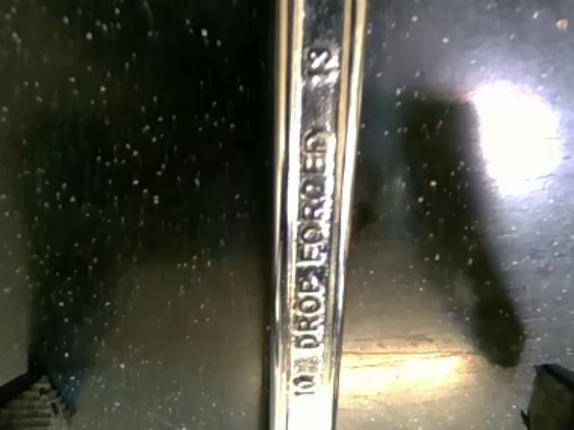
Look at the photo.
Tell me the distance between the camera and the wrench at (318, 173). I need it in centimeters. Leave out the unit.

8.2

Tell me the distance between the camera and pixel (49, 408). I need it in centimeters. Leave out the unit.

9.8

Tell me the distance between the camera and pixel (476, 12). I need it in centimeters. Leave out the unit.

7.4

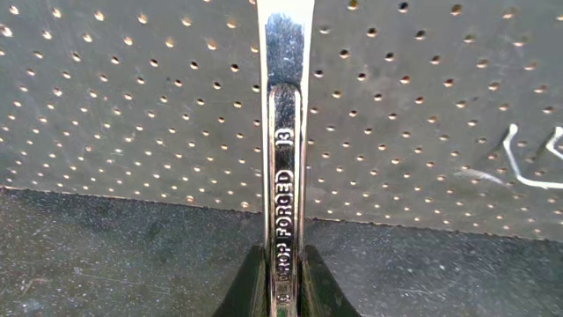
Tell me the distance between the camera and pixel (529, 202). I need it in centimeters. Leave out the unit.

23.1

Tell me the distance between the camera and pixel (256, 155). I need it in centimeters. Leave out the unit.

22.8

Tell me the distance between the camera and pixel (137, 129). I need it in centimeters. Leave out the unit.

22.2

